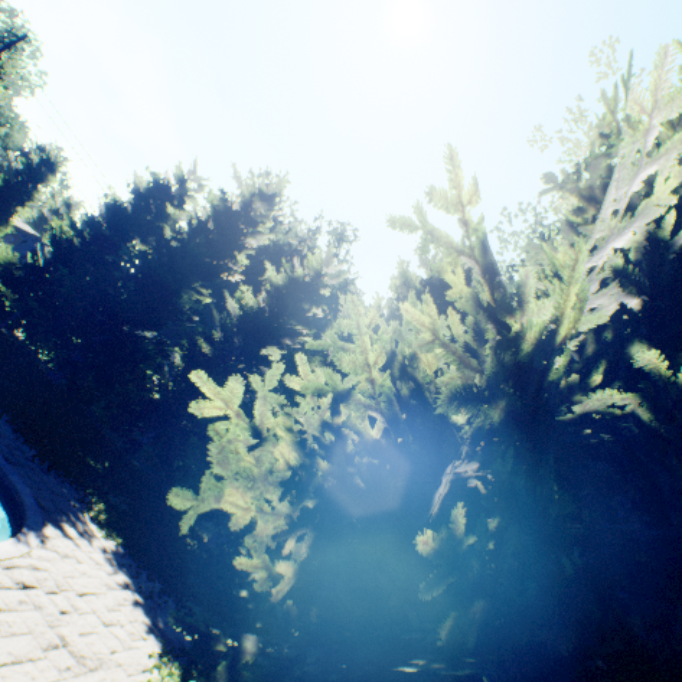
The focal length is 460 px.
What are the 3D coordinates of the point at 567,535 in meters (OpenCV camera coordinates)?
(2.04, 1.75, 3.88)

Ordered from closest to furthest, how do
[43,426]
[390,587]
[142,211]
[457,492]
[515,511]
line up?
[515,511] < [390,587] < [457,492] < [43,426] < [142,211]

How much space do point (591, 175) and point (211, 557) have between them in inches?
573

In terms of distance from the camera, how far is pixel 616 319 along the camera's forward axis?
6975mm

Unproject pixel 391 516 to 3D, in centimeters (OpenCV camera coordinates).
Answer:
(60, 205, 517)

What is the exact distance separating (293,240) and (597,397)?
43.2 meters

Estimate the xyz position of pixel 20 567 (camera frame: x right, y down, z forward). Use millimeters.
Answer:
(-4621, 3318, 6844)

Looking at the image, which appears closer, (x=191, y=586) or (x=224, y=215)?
(x=191, y=586)

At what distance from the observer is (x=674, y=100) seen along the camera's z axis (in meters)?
4.27

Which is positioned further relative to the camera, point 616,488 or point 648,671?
point 616,488

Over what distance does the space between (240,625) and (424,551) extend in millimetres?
10772

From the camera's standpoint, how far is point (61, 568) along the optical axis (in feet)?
25.0

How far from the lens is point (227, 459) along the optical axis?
212 inches

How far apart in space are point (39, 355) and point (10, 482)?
17884 mm

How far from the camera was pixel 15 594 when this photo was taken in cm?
619

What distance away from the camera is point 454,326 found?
19.2 feet

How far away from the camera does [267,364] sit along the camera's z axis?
65.2 ft

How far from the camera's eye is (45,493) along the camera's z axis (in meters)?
9.82

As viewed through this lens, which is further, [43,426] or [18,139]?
[18,139]

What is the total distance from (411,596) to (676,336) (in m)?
4.00

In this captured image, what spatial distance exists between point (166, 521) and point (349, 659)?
12.0m

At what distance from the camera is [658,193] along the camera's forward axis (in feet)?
15.2

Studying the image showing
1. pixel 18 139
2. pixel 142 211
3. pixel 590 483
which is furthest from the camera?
pixel 18 139
